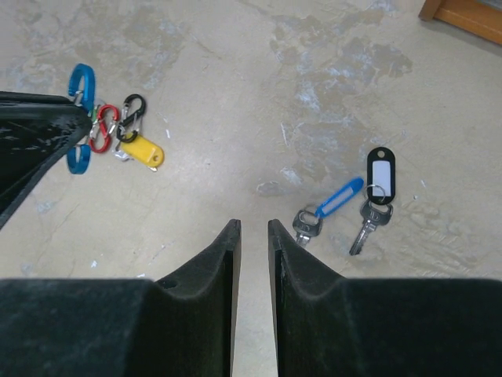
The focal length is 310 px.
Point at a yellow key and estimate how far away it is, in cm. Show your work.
Position in the image: (142, 149)
Opposite edges: (137, 159), (148, 140)
Size in the image = sqrt((148 - 137)**2 + (159 - 140)**2) = 22 px
True size ~ 2.2 cm
Distance = focal length * true size / size in the image = 310 * 2.2 / 22 = 31.0 cm
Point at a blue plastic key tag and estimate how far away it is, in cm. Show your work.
Position in the image: (353, 188)
Opposite edges: (317, 215), (363, 180)
Size in the image = sqrt((363 - 317)**2 + (215 - 180)**2) = 58 px
True size ~ 4.9 cm
Distance = focal length * true size / size in the image = 310 * 4.9 / 58 = 26.2 cm
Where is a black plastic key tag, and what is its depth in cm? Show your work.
Position in the image: (380, 190)
Opposite edges: (381, 147), (381, 204)
Size in the image = 204 - 147 = 57 px
True size ~ 4.8 cm
Distance = focal length * true size / size in the image = 310 * 4.8 / 57 = 26.1 cm
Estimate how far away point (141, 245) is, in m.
0.300
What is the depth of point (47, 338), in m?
0.030
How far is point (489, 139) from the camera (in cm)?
24.3
